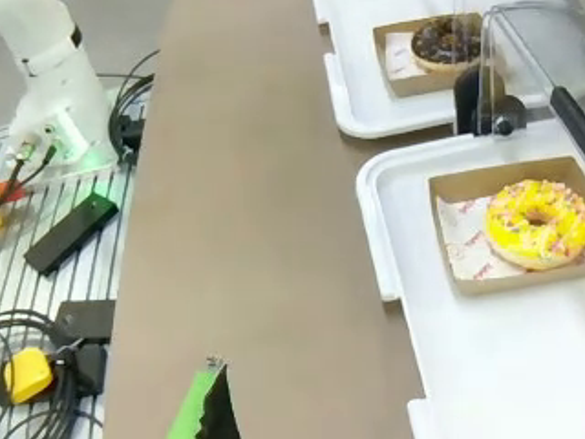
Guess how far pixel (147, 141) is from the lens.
Around 81.8 cm.
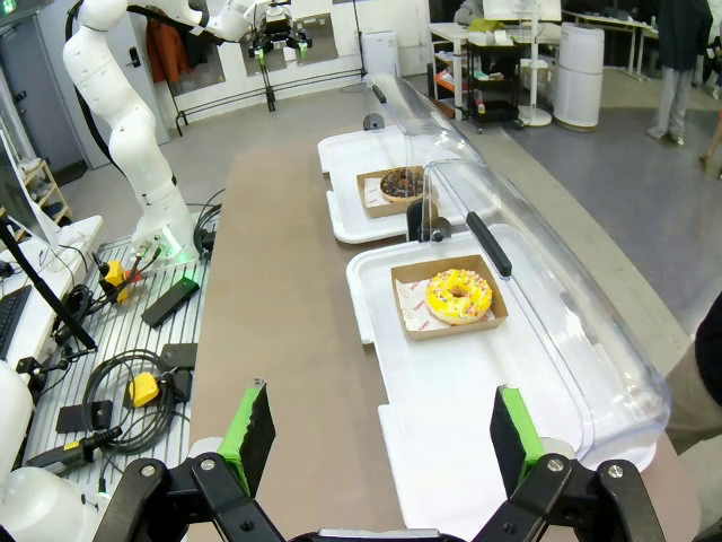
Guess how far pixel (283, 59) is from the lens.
Around 378.1 cm.
